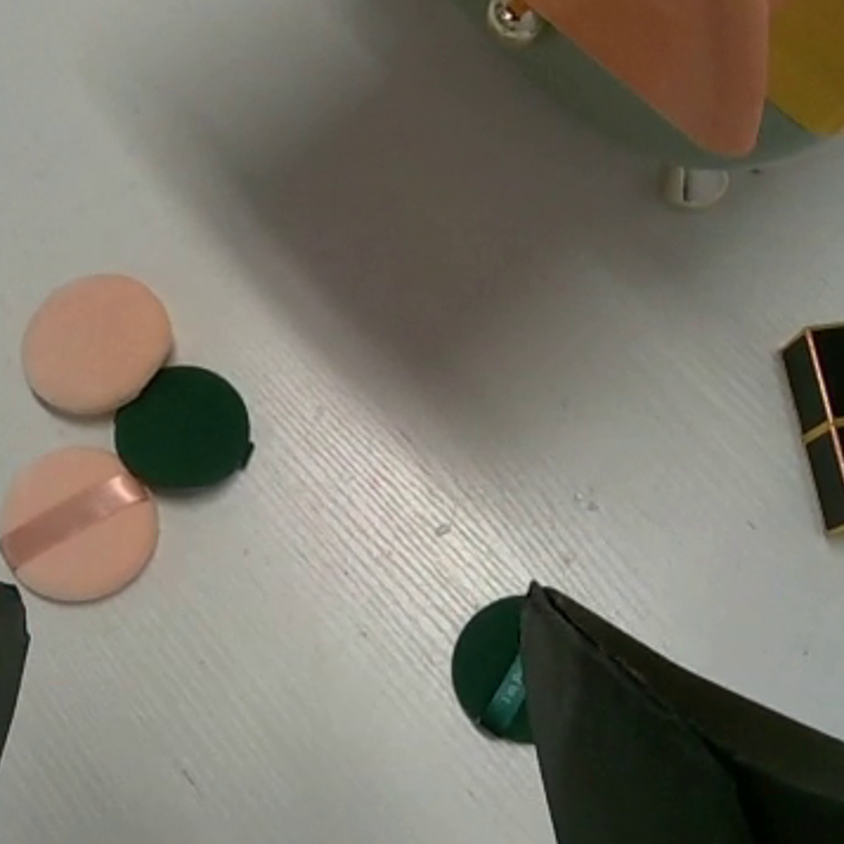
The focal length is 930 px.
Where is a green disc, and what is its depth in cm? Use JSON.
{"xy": [185, 433], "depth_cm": 35.1}
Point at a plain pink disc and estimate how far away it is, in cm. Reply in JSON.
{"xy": [98, 339], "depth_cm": 35.9}
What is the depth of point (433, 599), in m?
0.340
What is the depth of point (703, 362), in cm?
35.4
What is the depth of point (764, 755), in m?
0.082
